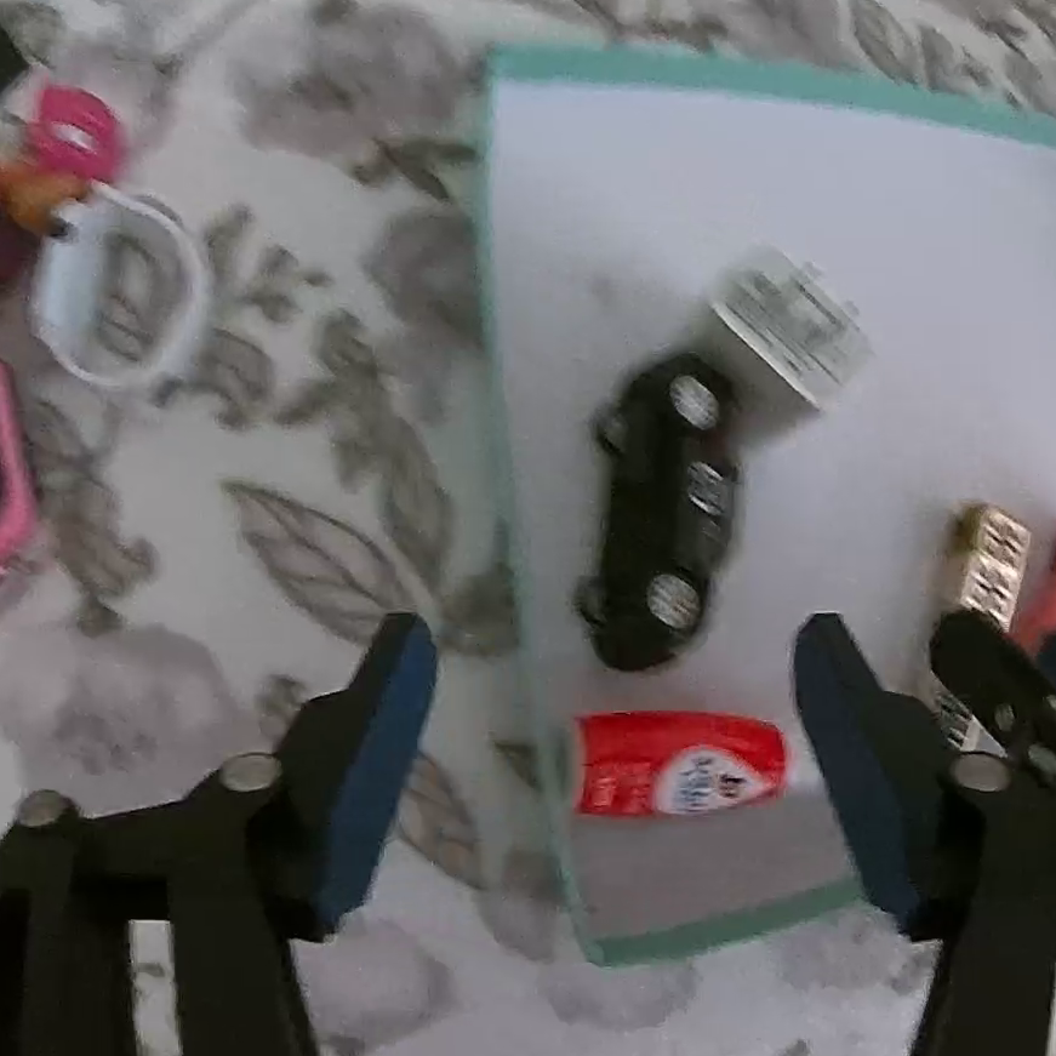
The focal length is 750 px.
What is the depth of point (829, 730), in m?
0.096
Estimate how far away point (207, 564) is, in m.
0.165
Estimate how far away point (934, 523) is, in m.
0.209
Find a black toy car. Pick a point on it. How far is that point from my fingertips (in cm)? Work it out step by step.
Where the fingertips would meet: pixel (607, 632), depth ~ 13.1 cm
Black toy car: pixel (668, 428), depth ~ 16.4 cm
Ahead = object depth - fingertip depth = 16.4 - 13.1 = 3.3 cm
Right of the fingertips ~ 1.3 cm
Down from the fingertips ~ -3.7 cm
Total distance = sqrt(ahead**2 + right**2 + down**2) = sqrt(3.3**2 + 1.3**2 + (-3.7)**2) = 5.1 cm
